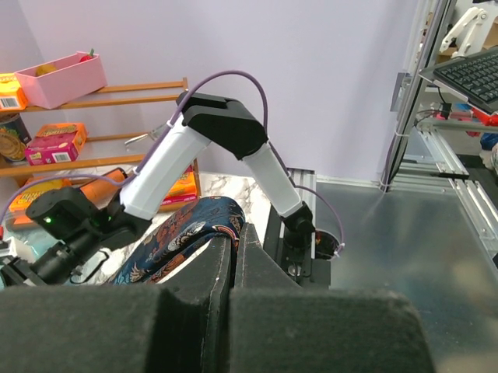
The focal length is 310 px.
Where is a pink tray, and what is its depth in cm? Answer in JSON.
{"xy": [75, 79], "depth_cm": 69.5}
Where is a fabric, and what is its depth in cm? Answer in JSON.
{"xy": [208, 217], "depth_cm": 13.3}
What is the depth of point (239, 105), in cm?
49.6
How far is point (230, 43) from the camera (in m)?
0.793
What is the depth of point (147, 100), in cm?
72.4
